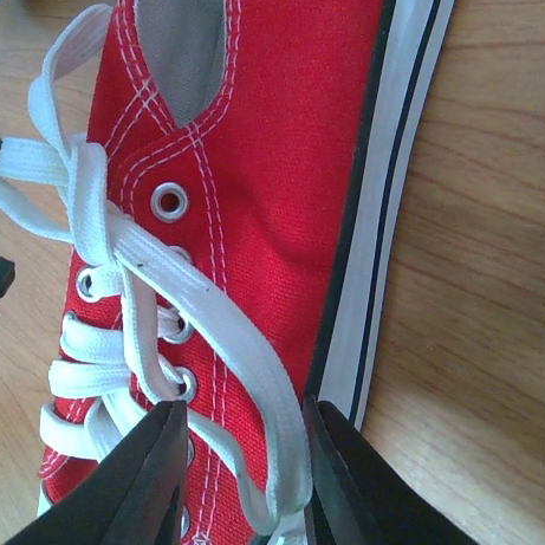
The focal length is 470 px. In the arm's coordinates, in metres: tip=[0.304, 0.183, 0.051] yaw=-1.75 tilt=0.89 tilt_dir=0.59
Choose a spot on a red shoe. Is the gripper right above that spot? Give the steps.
Red shoe: at (244, 89)
Where the gripper would land: (277, 416)
Gap right in the image ≈ -0.004 m
Gap up in the image ≈ 0.078 m
Image right, in the arm's axes = (cos(yaw), sin(yaw)) = (cos(-1.75), sin(-1.75)) = (-0.178, -0.984)
Image up, in the arm's axes = (-sin(yaw), cos(yaw)) = (0.984, -0.178)
Move = gap right × image right + gap up × image up = -0.004 × (-0.178, -0.984) + 0.078 × (0.984, -0.178) = (0.077, -0.010) m
Goal = tip + move = (0.304, 0.183) + (0.077, -0.010) = (0.381, 0.173) m
Distance to move = √(0.077² + (-0.010)²) = 0.078 m
Lined up (within 0.02 m)? 0.078 ≥ 0.02, so no
